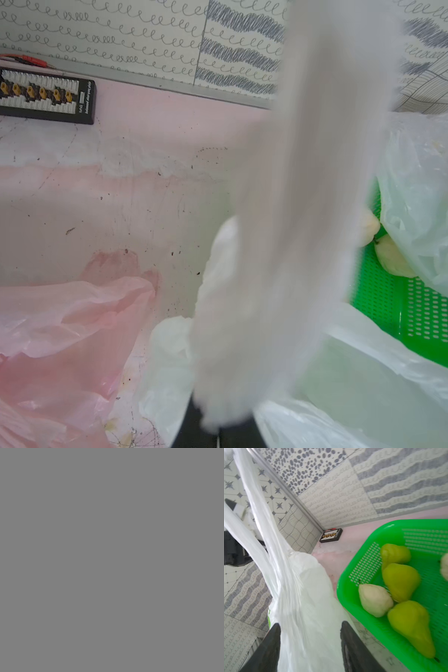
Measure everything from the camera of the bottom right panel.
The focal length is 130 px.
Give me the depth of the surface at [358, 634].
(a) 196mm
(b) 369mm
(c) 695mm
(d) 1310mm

(b)

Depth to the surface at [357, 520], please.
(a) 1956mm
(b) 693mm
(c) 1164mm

(b)

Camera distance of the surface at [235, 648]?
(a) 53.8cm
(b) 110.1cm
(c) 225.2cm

(a)

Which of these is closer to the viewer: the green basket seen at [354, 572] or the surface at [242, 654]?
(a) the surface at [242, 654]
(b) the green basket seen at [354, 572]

(b)

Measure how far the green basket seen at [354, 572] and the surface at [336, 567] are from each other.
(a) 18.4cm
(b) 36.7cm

(a)

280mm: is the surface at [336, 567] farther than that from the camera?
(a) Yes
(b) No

(a)

